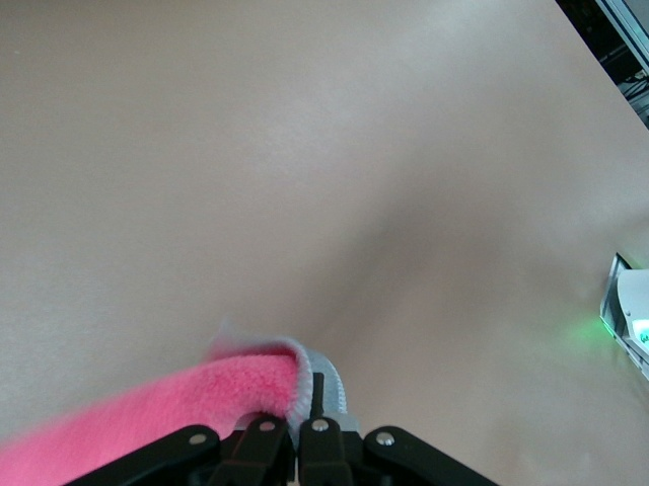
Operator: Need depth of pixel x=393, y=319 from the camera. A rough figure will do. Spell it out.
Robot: forty-seven centimetres
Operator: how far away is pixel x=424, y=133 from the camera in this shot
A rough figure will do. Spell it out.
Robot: sixty centimetres
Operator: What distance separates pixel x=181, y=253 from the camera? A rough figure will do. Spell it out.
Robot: thirty-seven centimetres
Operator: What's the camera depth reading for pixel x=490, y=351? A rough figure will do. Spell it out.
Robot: fifty-three centimetres
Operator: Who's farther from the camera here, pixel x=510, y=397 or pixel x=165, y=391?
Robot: pixel x=510, y=397
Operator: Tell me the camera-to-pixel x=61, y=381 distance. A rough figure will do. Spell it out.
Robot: thirty centimetres
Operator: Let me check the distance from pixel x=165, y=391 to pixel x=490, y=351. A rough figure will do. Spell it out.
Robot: forty-two centimetres
